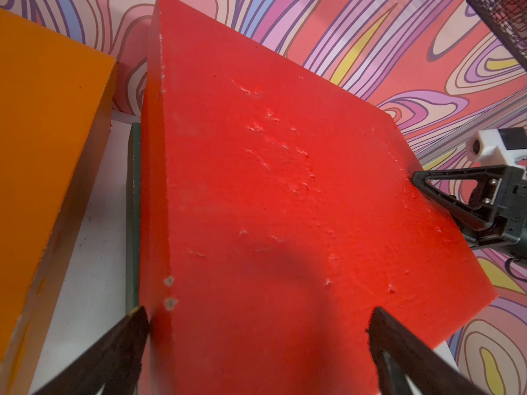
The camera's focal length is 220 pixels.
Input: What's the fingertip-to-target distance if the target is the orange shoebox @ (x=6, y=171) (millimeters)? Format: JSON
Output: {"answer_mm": 205}
